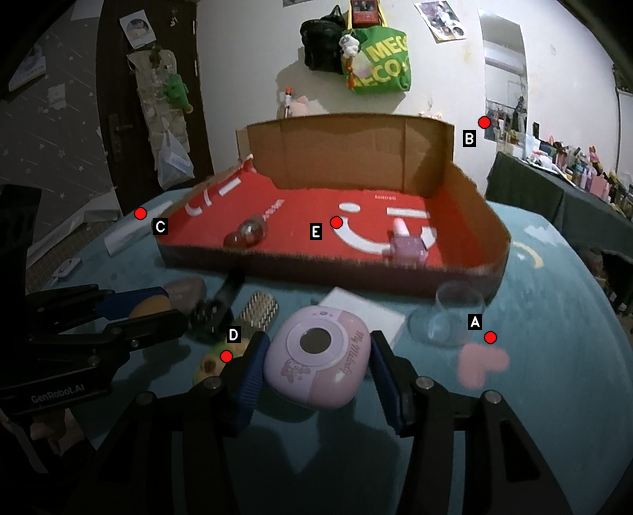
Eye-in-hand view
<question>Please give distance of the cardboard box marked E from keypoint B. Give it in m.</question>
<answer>1.326 metres</answer>
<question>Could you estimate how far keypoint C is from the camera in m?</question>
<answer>0.473 metres</answer>
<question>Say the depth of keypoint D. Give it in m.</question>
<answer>0.128 metres</answer>
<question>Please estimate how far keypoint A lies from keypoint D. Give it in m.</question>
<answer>0.195 metres</answer>
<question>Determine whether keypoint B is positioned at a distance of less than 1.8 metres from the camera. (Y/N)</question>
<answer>Y</answer>
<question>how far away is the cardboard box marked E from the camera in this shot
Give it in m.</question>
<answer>0.311 metres</answer>
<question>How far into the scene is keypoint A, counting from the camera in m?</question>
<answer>0.155 metres</answer>
